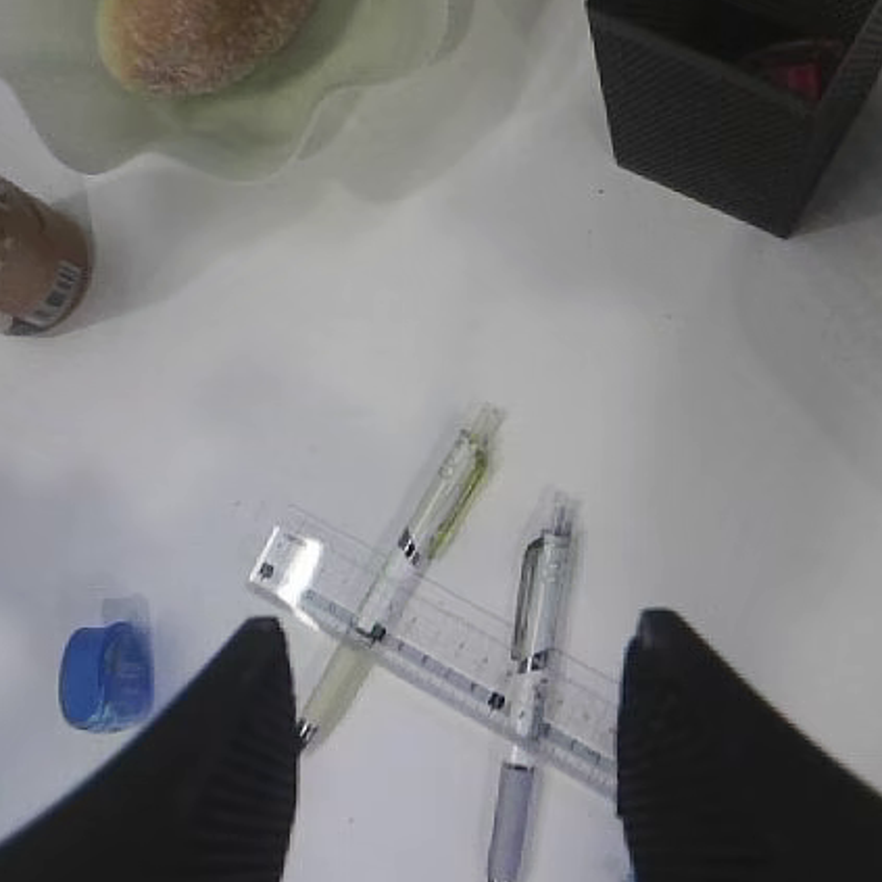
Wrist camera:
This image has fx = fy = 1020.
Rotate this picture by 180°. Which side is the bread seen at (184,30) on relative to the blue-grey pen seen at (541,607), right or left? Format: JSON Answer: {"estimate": "right"}
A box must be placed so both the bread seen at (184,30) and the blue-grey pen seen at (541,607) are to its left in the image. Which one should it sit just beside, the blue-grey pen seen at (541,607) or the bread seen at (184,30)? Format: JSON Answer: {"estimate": "the blue-grey pen"}
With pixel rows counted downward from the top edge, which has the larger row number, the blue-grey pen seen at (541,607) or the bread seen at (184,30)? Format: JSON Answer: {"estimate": "the blue-grey pen"}
